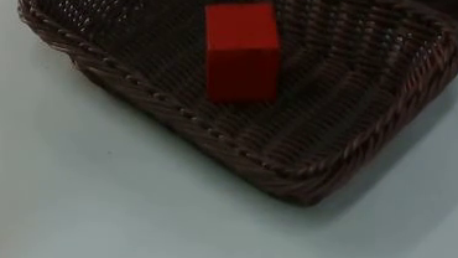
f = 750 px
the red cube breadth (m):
0.049
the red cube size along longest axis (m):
0.069
